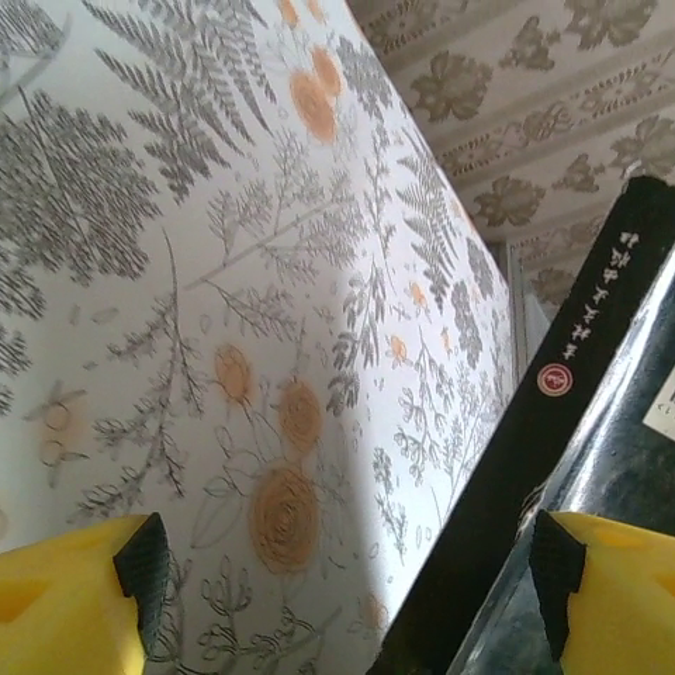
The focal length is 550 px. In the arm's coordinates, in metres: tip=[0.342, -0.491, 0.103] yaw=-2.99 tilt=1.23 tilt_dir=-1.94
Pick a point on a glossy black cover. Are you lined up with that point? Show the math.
Glossy black cover: at (546, 422)
Where the gripper would land if lowered straight down: (87, 570)
Error right in the picture ≈ 0.013 m
Error up in the picture ≈ 0.017 m
Picture right, in the arm's axes = (cos(yaw), sin(yaw)) = (cos(-2.99), sin(-2.99)) = (-0.989, -0.151)
Picture up, in the arm's axes = (-sin(yaw), cos(yaw)) = (0.151, -0.989)
Move = error right * picture right + error up * picture up = 0.013 * (-0.989, -0.151) + 0.017 * (0.151, -0.989) = (-0.010, -0.019) m
New position = tip + move = (0.342, -0.491) + (-0.010, -0.019) = (0.332, -0.510) m
Distance to move = sqrt((-0.010)^2 + (-0.019)^2) = 0.021 m
Lined up (within 0.02 m)? 0.021 >= 0.02, so no
